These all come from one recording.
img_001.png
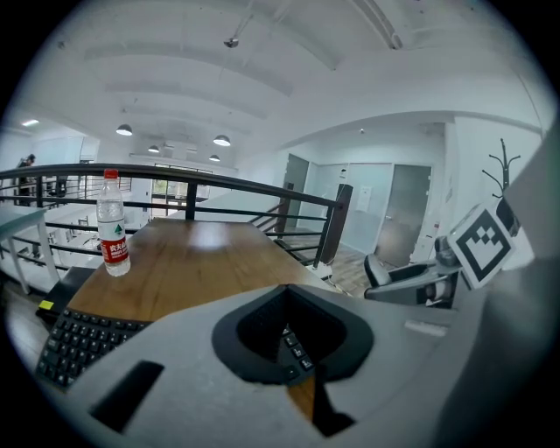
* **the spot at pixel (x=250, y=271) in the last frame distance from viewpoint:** 0.35 m
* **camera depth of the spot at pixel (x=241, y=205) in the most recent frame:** 2.31 m
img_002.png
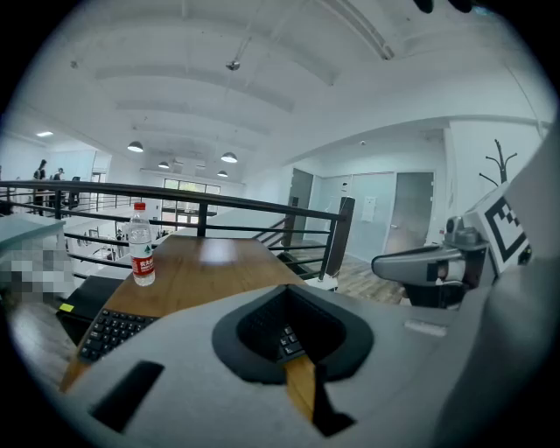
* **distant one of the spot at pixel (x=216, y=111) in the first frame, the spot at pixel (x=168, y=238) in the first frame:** the spot at pixel (x=216, y=111) in the first frame
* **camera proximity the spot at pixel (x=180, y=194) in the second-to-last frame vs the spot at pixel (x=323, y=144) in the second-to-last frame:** the spot at pixel (x=323, y=144) in the second-to-last frame
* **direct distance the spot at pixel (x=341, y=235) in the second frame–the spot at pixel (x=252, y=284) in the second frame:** 1.58 m
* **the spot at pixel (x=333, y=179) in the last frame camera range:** 4.09 m
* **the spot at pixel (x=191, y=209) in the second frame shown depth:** 6.10 m
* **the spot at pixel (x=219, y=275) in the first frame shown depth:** 0.30 m
